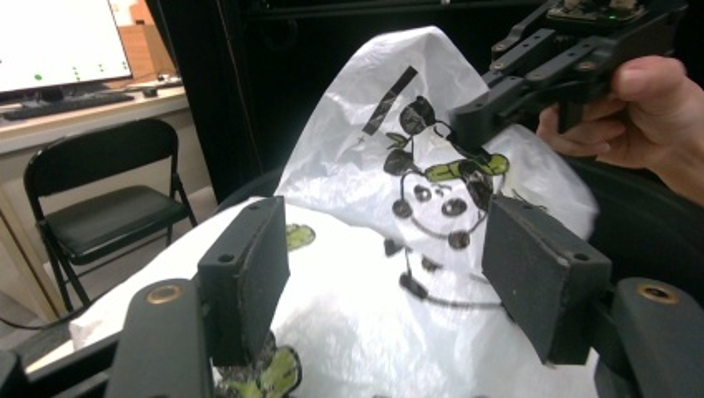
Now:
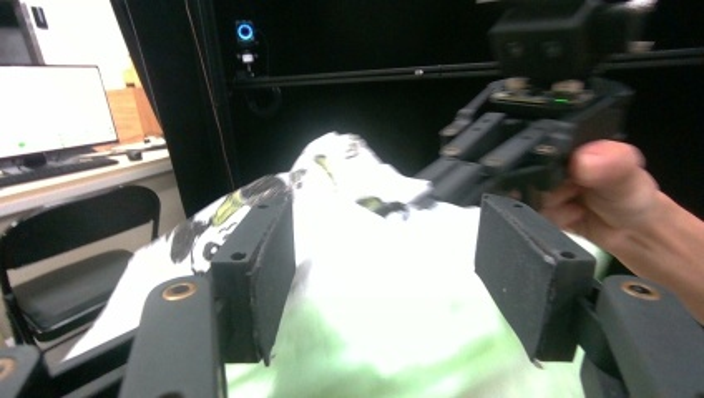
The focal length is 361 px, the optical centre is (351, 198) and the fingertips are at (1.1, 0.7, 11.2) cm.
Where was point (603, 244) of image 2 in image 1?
[643, 159]
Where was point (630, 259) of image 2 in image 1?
[671, 176]
